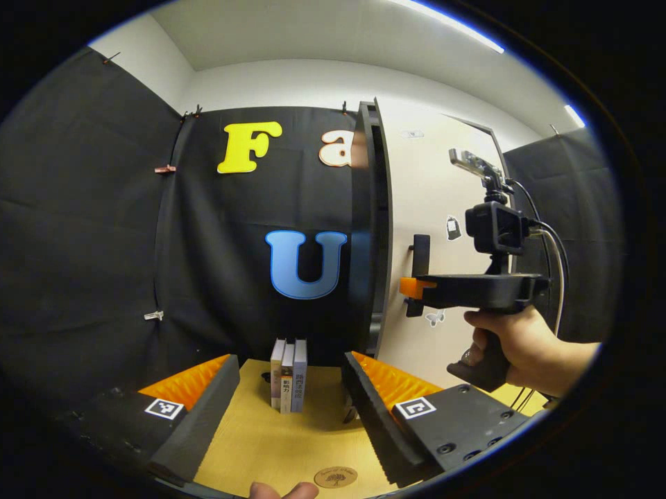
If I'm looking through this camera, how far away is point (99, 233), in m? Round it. about 0.40 meters
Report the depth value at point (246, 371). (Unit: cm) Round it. about 70 centimeters
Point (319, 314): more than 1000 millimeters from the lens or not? no
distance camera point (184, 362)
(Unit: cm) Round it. about 75 centimeters
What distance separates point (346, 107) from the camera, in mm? about 916 millimeters
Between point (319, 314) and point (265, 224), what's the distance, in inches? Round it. about 18 inches
